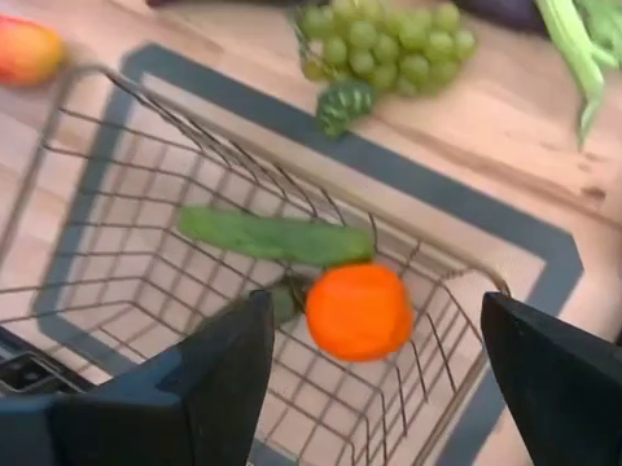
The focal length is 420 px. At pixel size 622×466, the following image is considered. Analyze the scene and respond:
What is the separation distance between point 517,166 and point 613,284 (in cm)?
11.0

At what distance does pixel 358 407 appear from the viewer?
34.3 centimetres

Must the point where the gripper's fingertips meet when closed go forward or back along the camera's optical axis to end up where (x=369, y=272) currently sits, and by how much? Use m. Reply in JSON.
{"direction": "forward", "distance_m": 0.173}

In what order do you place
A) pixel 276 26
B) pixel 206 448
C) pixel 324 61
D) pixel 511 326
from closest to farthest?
1. pixel 206 448
2. pixel 511 326
3. pixel 324 61
4. pixel 276 26

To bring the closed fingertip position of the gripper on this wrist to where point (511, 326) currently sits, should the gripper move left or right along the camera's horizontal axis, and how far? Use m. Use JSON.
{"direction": "right", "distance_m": 0.023}

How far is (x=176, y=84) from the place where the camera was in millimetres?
377

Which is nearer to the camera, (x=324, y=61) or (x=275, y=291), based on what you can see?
(x=324, y=61)

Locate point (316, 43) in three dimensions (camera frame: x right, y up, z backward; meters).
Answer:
(0.004, 0.128, -0.284)

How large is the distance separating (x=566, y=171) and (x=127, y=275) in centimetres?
38.0

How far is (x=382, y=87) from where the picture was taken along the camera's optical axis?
29.4 centimetres

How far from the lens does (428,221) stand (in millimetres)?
320

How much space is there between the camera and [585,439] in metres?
0.065

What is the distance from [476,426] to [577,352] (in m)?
0.293

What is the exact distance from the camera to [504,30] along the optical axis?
11.78 inches

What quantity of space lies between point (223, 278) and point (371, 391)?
15.7 cm

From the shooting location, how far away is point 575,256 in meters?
0.292

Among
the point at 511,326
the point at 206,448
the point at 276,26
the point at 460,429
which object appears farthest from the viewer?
the point at 276,26

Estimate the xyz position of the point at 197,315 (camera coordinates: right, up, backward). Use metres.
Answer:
(-0.100, -0.073, -0.381)

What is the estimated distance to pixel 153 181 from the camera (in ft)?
1.271

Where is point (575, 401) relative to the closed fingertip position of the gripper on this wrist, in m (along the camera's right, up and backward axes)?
(0.025, -0.009, 0.041)

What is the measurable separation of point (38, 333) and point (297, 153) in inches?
12.40

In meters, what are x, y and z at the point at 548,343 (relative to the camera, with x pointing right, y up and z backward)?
(0.044, -0.020, -0.074)

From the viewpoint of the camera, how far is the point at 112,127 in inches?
15.67

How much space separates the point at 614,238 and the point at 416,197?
145 millimetres

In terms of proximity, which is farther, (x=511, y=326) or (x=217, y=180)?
(x=217, y=180)

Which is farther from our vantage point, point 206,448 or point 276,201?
point 276,201

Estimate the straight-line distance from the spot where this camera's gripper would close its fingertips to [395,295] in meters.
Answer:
0.171
